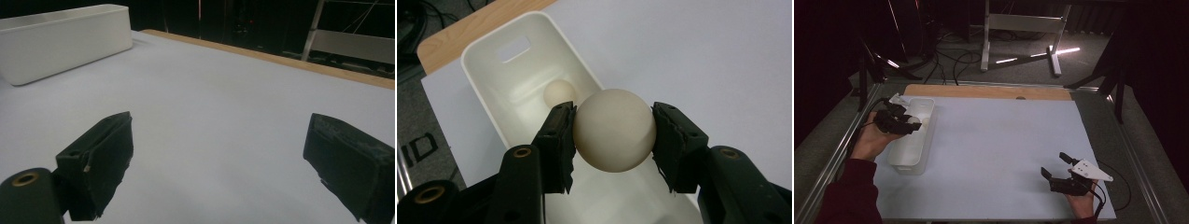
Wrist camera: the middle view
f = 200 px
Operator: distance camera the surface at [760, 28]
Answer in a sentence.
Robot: It's roughly 294 mm from the lens.
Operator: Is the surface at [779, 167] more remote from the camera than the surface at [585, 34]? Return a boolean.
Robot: false
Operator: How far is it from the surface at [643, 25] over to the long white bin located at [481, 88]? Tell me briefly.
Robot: Roughly 243 mm in a straight line.
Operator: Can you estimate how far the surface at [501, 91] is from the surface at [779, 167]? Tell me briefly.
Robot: Around 344 mm.
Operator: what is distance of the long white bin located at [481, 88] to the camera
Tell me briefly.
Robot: Somewhere near 196 mm.
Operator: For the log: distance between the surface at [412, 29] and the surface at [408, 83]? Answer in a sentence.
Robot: I'd say 365 mm.
